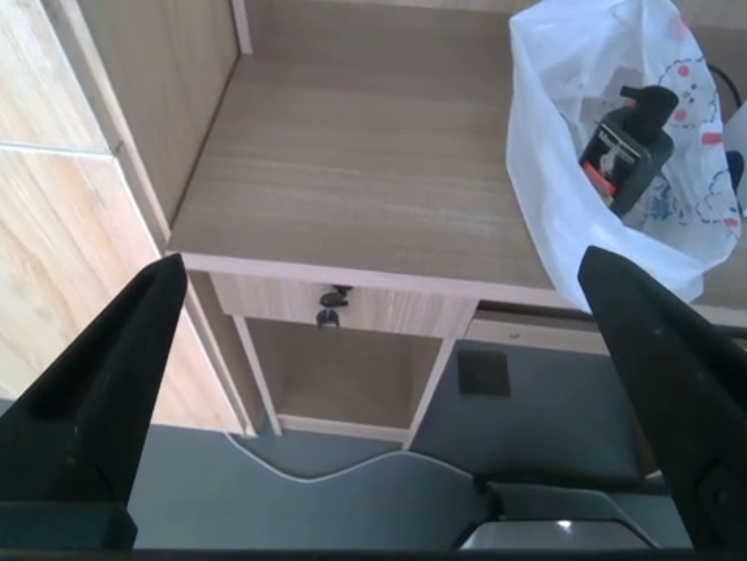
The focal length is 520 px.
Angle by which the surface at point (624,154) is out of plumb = 4 deg
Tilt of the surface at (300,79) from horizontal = 0 deg
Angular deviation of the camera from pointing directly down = 34 deg
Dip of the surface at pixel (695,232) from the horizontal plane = 87 deg
